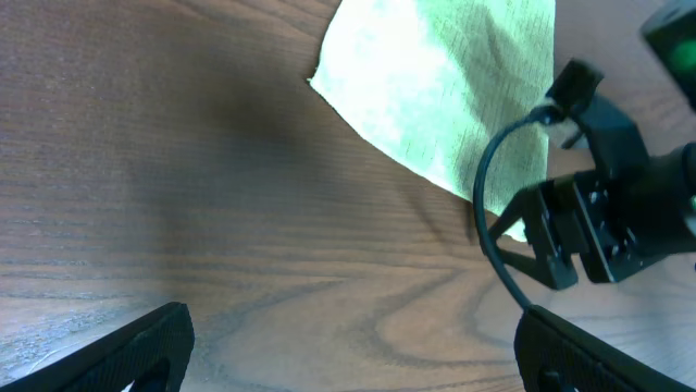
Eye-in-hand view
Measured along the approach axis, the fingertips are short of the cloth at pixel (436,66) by 27 cm.
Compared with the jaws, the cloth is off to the right.
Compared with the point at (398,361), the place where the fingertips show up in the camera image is higher.
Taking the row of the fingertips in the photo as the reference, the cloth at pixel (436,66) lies above it.
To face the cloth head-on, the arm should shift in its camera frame up.
